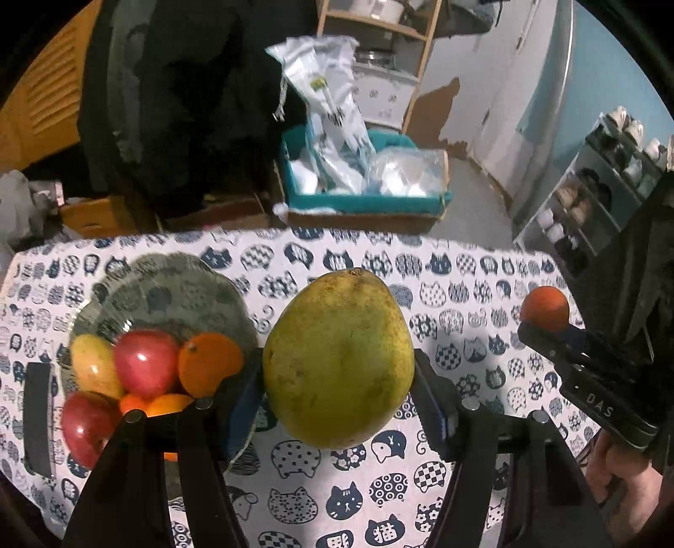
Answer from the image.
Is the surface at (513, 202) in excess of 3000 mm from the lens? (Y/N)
N.
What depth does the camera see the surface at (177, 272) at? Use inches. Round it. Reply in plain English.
The surface at (177, 272) is at a depth of 10 in.
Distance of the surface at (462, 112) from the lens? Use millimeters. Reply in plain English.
In camera coordinates, the surface at (462, 112) has a depth of 1294 mm.
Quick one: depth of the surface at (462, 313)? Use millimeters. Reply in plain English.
Along the camera's viewing axis, the surface at (462, 313) is 332 mm out.
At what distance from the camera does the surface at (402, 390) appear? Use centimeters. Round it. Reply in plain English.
Measured from the camera, the surface at (402, 390) is 9 cm away.
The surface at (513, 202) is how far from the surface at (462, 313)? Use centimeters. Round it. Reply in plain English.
The vector from the surface at (462, 313) to the surface at (513, 202) has a length of 140 cm.
